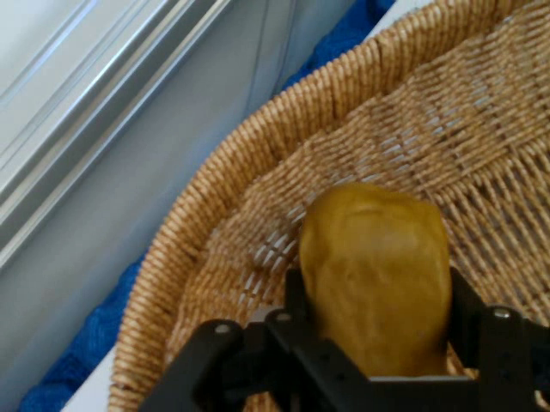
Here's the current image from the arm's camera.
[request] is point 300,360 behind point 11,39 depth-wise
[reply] no
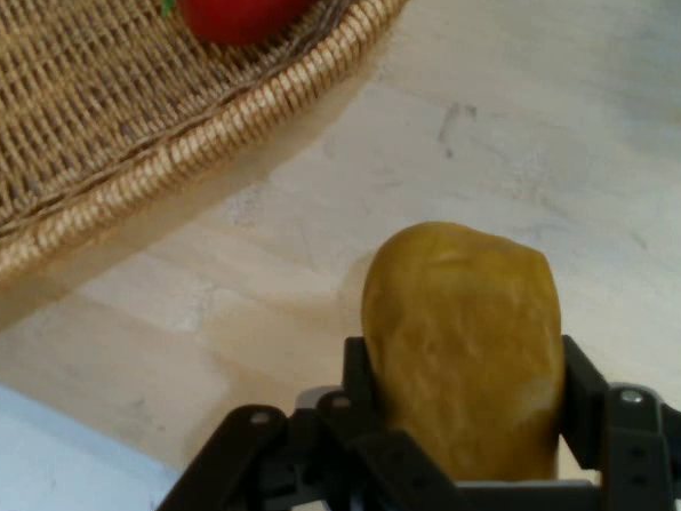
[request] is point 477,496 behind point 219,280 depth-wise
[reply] no
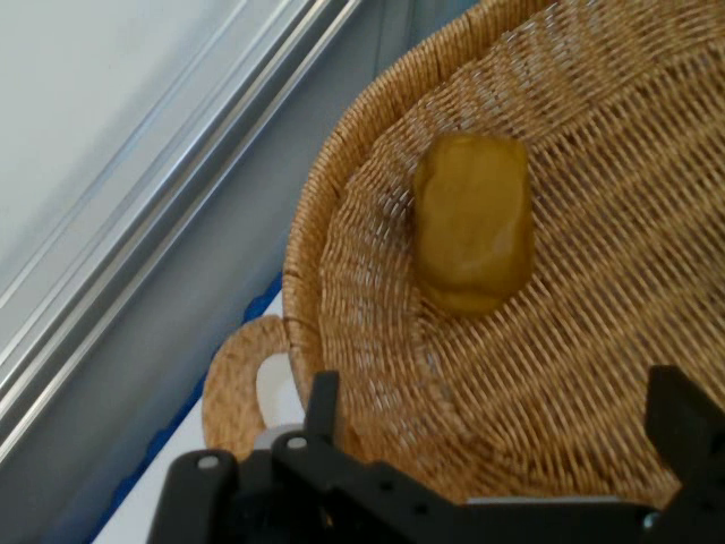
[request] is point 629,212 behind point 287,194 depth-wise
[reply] no
